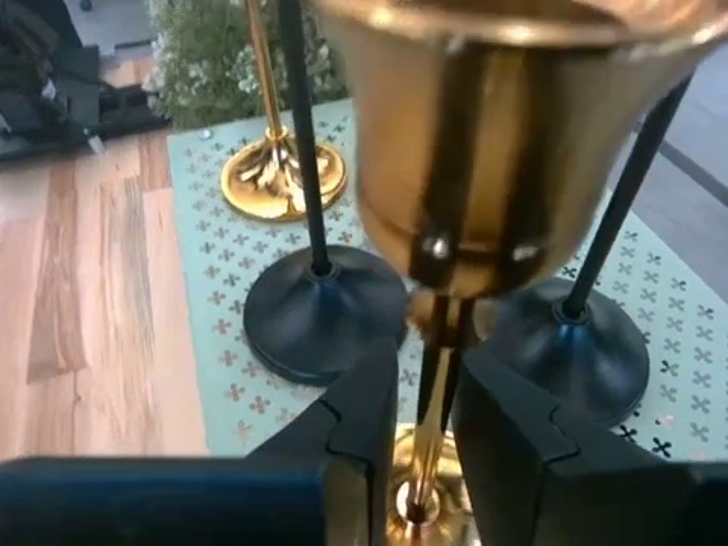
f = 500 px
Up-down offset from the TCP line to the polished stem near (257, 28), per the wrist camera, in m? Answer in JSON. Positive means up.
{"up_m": 0.081}
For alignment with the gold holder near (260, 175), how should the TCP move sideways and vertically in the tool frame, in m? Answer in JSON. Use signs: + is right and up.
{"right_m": -0.070, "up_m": 0.015}
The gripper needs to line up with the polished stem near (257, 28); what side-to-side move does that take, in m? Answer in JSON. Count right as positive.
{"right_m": -0.062}
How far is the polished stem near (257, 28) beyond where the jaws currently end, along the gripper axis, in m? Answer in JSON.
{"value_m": 0.138}
